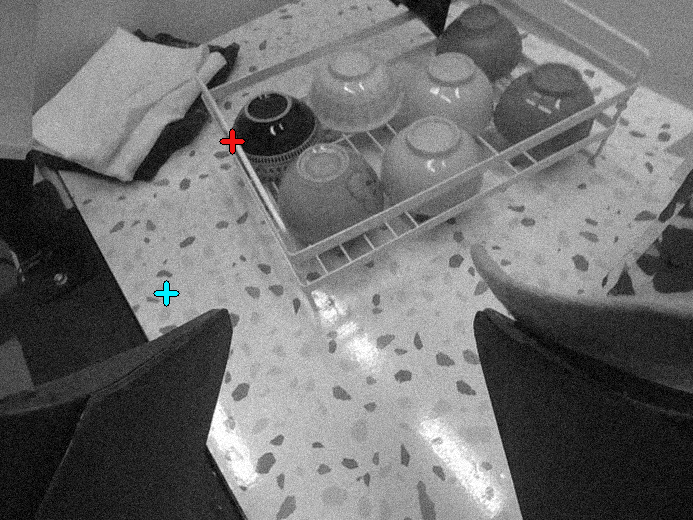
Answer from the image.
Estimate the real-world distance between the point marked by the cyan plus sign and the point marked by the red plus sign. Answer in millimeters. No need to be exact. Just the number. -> 183
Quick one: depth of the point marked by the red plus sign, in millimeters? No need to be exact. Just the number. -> 438
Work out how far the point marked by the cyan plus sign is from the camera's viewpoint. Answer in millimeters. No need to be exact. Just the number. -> 475
